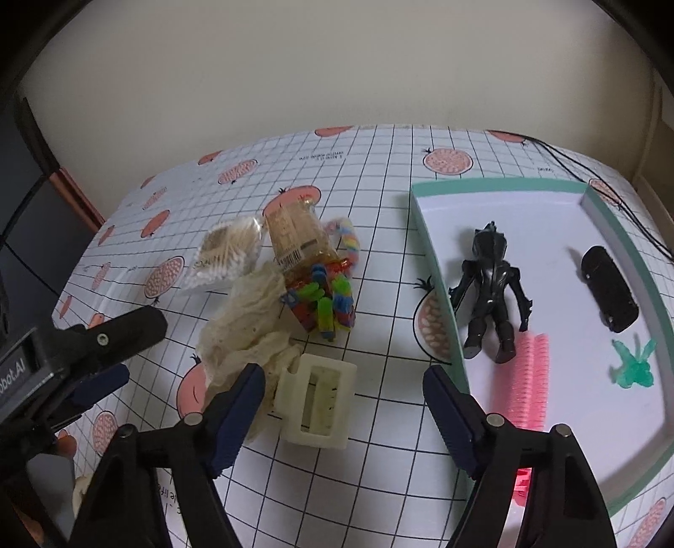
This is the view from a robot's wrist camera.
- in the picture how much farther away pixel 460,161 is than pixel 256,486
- Approx. 13.3 cm.
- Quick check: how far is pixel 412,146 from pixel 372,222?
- Approx. 16.6 cm.
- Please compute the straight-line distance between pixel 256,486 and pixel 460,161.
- Approx. 38.5 cm.
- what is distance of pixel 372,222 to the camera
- Approx. 23.6 cm.
